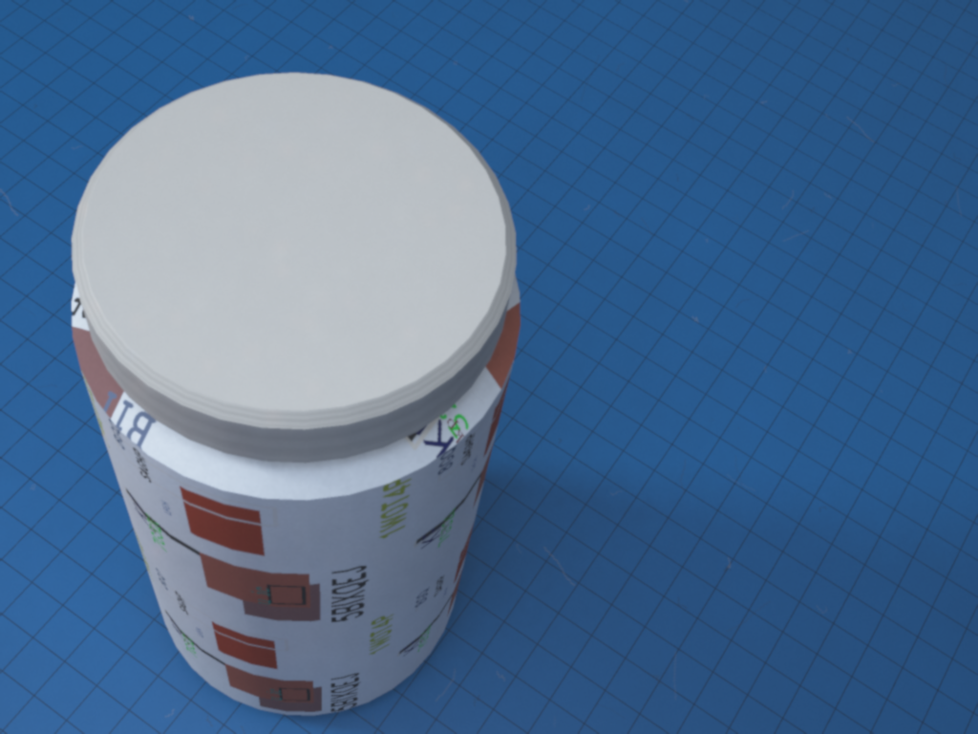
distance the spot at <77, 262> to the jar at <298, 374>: 4 centimetres
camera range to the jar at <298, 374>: 19 centimetres
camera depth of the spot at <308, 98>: 21 centimetres
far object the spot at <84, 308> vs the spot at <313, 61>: The spot at <313, 61>
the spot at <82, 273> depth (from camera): 19 centimetres
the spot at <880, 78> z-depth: 45 centimetres
